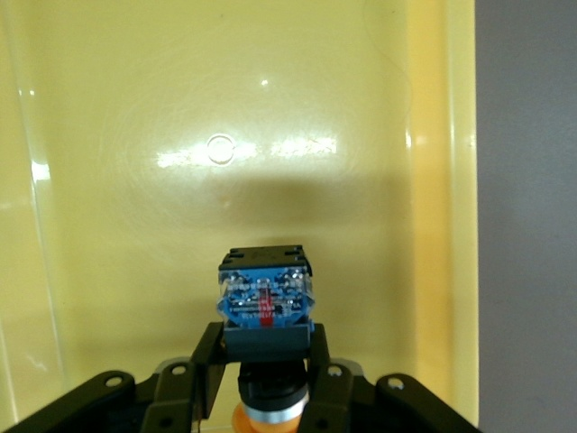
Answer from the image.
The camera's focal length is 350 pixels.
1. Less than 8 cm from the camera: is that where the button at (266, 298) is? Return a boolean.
false
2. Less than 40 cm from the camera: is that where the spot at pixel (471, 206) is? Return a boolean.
true
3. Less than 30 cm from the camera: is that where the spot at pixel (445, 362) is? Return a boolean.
true
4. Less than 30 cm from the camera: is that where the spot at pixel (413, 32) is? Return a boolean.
true
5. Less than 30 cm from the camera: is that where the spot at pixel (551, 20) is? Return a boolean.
true
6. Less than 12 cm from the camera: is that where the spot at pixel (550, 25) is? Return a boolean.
false
